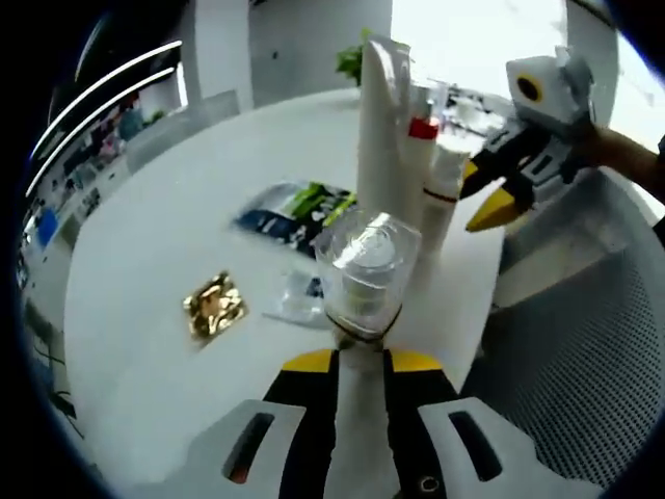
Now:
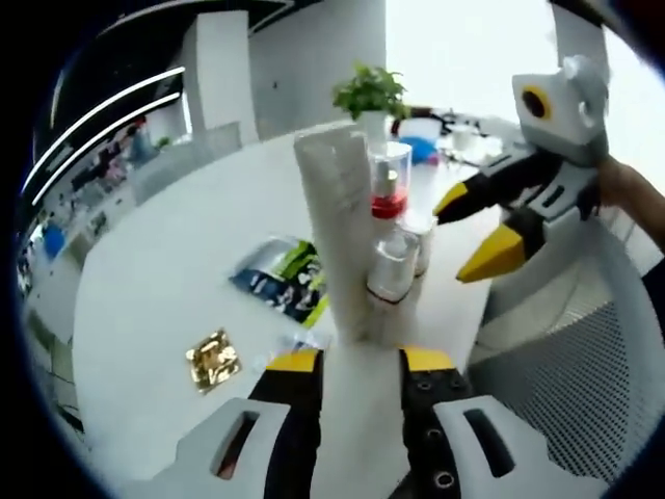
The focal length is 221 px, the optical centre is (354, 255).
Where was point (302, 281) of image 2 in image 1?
[316, 218]
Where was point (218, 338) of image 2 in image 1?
[220, 281]
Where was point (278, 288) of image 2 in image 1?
[290, 226]
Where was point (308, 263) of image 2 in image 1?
[320, 202]
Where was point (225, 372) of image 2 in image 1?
[228, 318]
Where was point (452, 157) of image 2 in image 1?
[458, 124]
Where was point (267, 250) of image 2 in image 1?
[276, 192]
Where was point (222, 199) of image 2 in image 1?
[224, 153]
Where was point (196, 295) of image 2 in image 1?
[197, 241]
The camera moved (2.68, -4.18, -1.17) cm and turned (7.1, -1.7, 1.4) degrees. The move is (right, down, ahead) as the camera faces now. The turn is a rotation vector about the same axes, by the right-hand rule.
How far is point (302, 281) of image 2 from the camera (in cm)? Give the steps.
In image 1: (316, 218)
Lens distortion: small
Corrected for the turn = (316, 218) rotated by (-7.1, 1.7, -1.4) degrees = (323, 247)
Disparity in y = 247 - 281 = -34 px
Pixels from centre = 247 - 255 = -8 px
Depth = (focal length * move down - pixels from centre * move ahead) / disparity = (221 * (-4.18) - (-8) * (-1.17)) / (-34) = (-923.78 - 9.36) / (-34) = -933.14 / (-34) = 27.4 cm
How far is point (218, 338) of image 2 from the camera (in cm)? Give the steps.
In image 1: (220, 281)
Lens distortion: too large to triangulate
Depth by eye ≈ 20.9 cm
